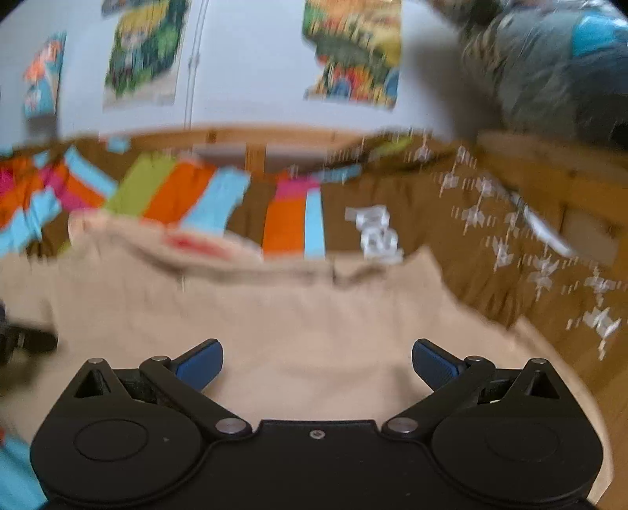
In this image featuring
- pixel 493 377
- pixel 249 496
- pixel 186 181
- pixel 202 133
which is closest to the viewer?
pixel 249 496

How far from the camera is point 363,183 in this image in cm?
54.5

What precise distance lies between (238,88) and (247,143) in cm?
17.4

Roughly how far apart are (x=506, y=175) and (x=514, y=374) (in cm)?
59.8

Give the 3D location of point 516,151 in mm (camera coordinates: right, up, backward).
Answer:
(427, 258, -489)

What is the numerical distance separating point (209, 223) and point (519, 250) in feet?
1.55

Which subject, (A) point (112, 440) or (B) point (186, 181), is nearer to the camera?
(A) point (112, 440)

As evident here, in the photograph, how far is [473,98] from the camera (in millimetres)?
634

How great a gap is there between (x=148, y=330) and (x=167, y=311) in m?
0.02

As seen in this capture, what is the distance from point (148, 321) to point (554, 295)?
372 millimetres

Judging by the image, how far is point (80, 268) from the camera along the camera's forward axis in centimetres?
27.9

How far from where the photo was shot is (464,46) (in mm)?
461

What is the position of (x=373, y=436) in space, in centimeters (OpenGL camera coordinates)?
(1.2, -3.5, -5.4)

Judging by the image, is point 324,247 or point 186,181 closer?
point 324,247

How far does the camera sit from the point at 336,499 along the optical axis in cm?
3.8

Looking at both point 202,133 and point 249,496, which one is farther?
point 202,133

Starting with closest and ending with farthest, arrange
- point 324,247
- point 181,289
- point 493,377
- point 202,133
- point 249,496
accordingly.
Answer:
1. point 249,496
2. point 493,377
3. point 181,289
4. point 324,247
5. point 202,133

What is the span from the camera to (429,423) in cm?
5.7

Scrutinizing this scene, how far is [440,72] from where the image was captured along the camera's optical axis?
1.997 feet

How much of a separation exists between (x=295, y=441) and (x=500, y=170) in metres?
0.68

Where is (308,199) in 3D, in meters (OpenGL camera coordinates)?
(-0.017, 0.127, -0.508)

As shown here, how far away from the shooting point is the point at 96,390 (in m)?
0.07

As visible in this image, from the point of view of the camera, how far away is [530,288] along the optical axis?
0.801 ft
